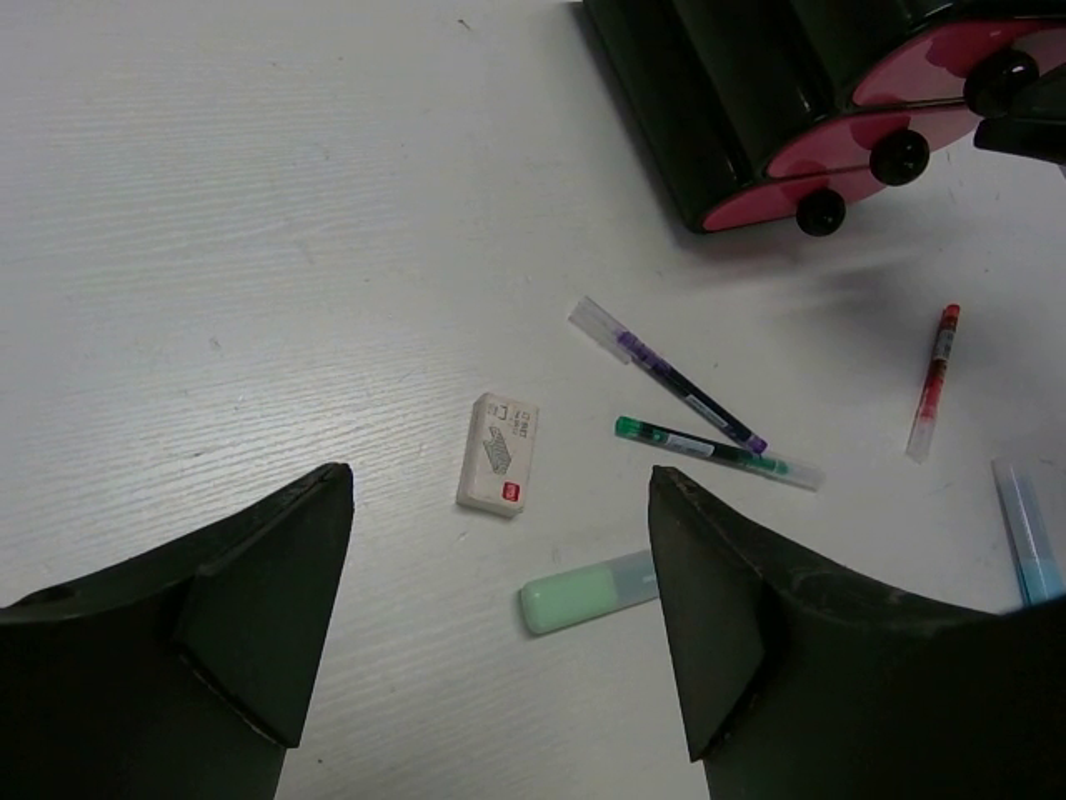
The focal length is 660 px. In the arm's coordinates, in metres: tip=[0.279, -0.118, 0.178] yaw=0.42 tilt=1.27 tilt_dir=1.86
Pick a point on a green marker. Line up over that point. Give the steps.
Green marker: at (560, 600)
Spot straight below the gripper: (370, 563)
Error right in the image ≈ 0.087 m
Error up in the image ≈ -0.015 m
Image right, in the arm's axes = (cos(yaw), sin(yaw)) = (cos(0.42), sin(0.42)) = (0.913, 0.408)
Image up, in the arm's axes = (-sin(yaw), cos(yaw)) = (-0.408, 0.913)
Move = error right · image right + error up · image up = 0.087 · (0.913, 0.408) + (-0.015) · (-0.408, 0.913) = (0.086, 0.022) m
Goal = tip + move = (0.279, -0.118) + (0.086, 0.022) = (0.365, -0.096) m
Length of the move = √(0.086² + 0.022²) = 0.089 m
Lined up before the move (within 0.02 m)? 0.089 ≥ 0.02, so no
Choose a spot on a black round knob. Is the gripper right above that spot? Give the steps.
Black round knob: at (823, 209)
Spot straight below the gripper: (370, 563)
Error right in the image ≈ 0.259 m
Error up in the image ≈ 0.227 m
Image right, in the arm's axes = (cos(yaw), sin(yaw)) = (cos(0.42), sin(0.42)) = (0.913, 0.408)
Image up, in the arm's axes = (-sin(yaw), cos(yaw)) = (-0.408, 0.913)
Move = error right · image right + error up · image up = 0.259 · (0.913, 0.408) + 0.227 · (-0.408, 0.913) = (0.144, 0.313) m
Goal = tip + move = (0.279, -0.118) + (0.144, 0.313) = (0.423, 0.195) m
Length of the move = √(0.144² + 0.313²) = 0.345 m
Lined up (within 0.02 m)? 0.345 ≥ 0.02, so no
